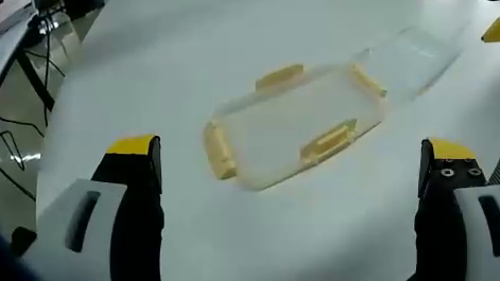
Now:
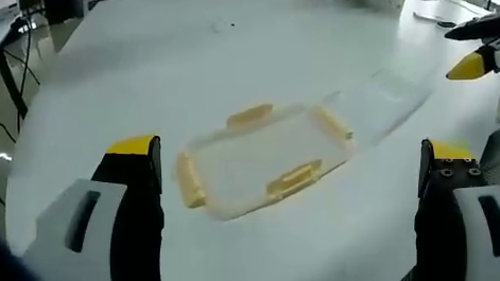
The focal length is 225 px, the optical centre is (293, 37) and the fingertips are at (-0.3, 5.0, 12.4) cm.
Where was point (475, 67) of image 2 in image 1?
out of view
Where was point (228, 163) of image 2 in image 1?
[258, 128]
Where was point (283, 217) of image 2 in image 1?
[318, 183]
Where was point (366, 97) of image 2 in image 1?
[397, 53]
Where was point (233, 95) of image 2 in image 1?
[260, 59]
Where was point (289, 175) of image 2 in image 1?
[323, 137]
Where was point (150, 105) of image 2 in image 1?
[175, 78]
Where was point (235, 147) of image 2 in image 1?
[264, 112]
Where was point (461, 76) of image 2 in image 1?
[495, 38]
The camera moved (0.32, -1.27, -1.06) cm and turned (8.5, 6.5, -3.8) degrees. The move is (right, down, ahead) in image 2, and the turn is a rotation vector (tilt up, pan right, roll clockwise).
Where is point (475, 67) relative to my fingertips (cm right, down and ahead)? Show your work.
Same point in image 1: out of view, so can't triangulate
Depth by eye ≈ 19.8 cm
Right of the camera ≈ 21.3 cm
Down from the camera ≈ 3.6 cm
From the fingertips = (right, down, depth) − fingertips = (21.3, 3.6, 19.8) − (-0.3, 5.0, 12.4) = (21.6, -1.4, 7.4) cm
Is that point where the fingertips would close? no
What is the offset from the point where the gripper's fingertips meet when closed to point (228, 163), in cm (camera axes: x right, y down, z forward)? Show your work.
Same point in image 1: (258, 128)
Lens distortion: too large to triangulate
Depth by eye ≈ 20.7 cm
Right of the camera ≈ -7.0 cm
Down from the camera ≈ 13.6 cm
From the fingertips = (right, down, depth) − fingertips = (-7.0, 13.6, 20.7) − (-0.3, 5.0, 12.4) = (-6.7, 8.6, 8.3) cm
Is that point where the fingertips would close? no
